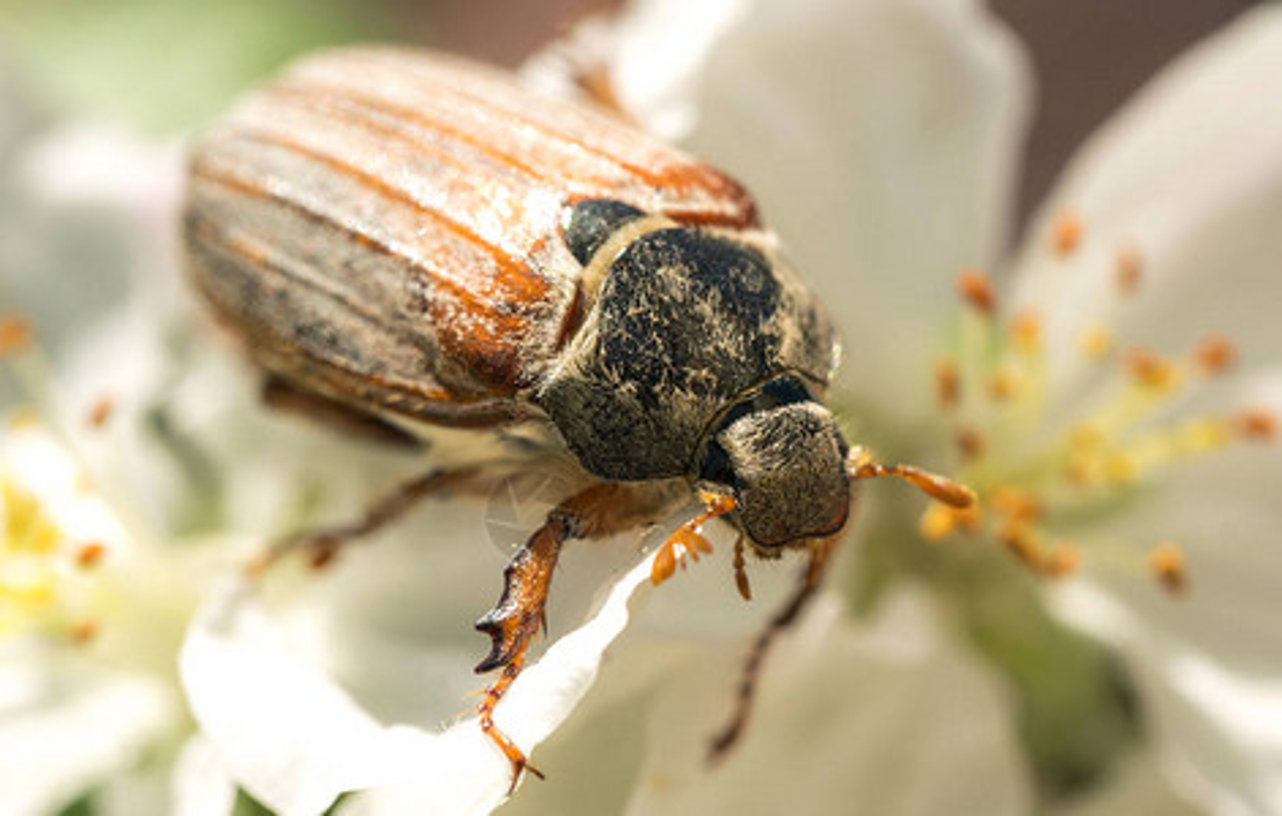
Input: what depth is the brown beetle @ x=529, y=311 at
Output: 7.4 cm from the camera.
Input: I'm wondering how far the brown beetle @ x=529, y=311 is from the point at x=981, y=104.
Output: Estimated: 2.3 cm.
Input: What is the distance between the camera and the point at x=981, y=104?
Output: Somewhere near 9.1 cm.
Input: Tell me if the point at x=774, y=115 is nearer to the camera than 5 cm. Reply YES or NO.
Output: NO
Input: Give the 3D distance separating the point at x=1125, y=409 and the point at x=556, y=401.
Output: About 2.5 cm apart.
